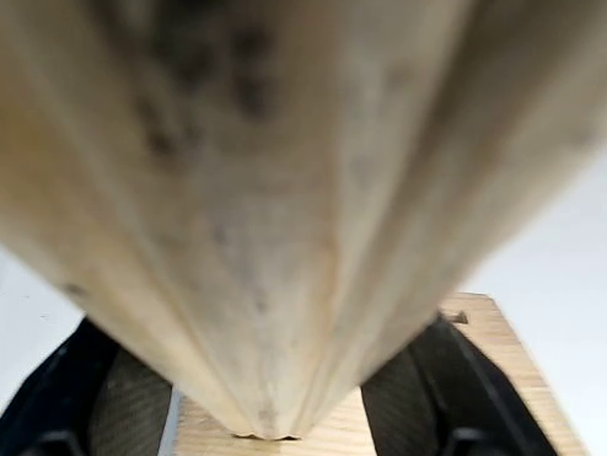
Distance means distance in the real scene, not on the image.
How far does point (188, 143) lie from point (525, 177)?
42 mm

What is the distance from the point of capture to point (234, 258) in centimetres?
4.9

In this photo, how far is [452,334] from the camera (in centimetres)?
6.8

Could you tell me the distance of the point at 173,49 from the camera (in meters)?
0.04

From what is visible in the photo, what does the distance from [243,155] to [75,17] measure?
1.9 centimetres

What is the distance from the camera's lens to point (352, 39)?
0.121ft

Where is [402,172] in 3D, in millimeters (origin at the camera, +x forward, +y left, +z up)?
(45, -11, 6)

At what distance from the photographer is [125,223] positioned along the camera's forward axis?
46 millimetres

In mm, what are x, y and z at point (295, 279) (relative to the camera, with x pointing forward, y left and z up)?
(53, 1, -7)

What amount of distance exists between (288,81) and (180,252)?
0.03 metres

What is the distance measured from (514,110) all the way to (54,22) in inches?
1.81

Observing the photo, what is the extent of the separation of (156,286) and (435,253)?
0.136 feet

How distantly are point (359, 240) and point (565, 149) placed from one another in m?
0.03

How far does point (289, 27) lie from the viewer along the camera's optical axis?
0.117 ft

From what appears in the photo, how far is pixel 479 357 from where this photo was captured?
6.5 centimetres

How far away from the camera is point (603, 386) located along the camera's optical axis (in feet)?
0.90

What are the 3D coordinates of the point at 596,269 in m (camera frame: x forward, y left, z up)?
(0.376, -0.280, -0.041)

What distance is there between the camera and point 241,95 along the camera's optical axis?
0.04m
